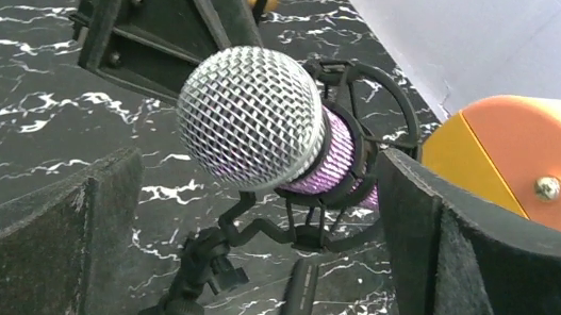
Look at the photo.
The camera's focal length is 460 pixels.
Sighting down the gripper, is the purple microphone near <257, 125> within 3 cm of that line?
yes
